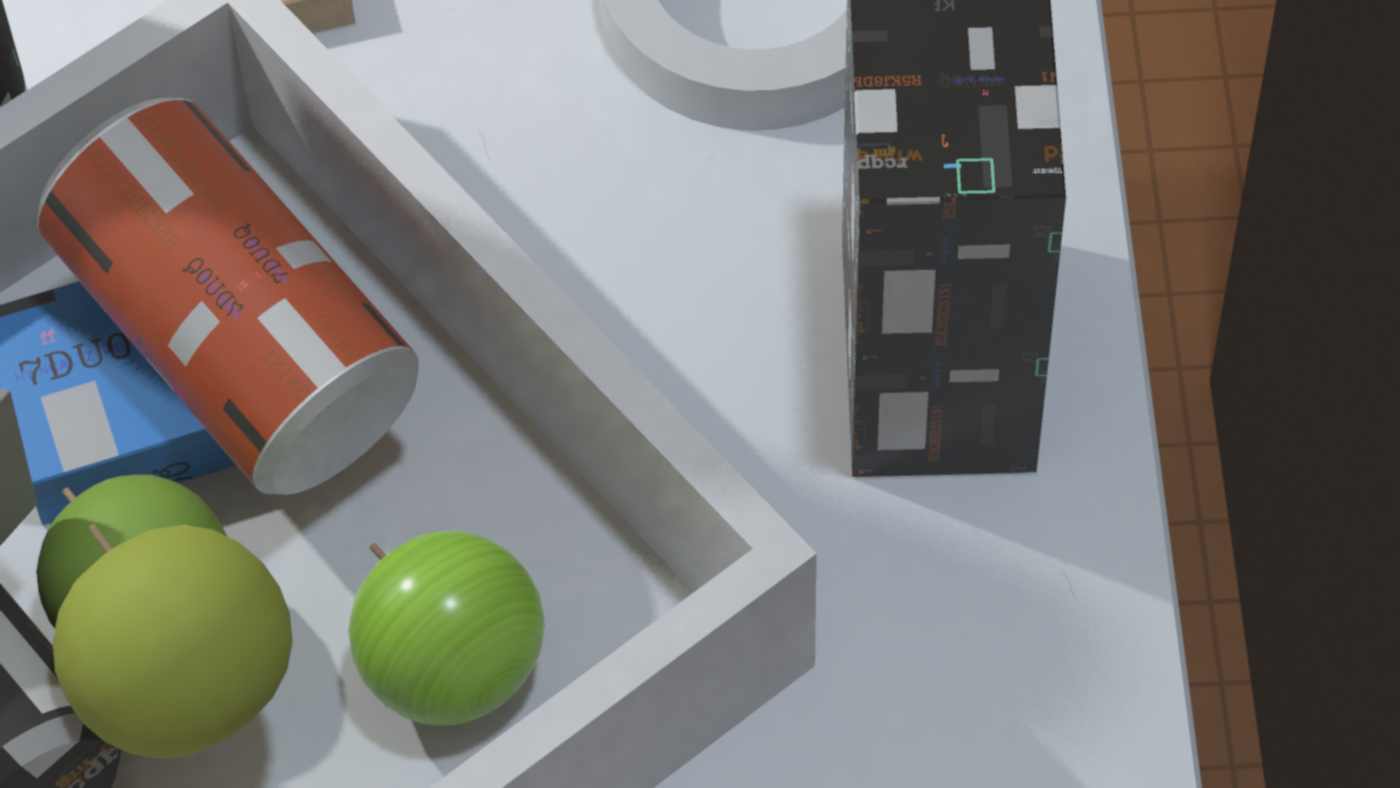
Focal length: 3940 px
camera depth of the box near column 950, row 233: 118 cm
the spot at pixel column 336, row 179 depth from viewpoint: 133 cm
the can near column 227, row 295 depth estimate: 123 cm
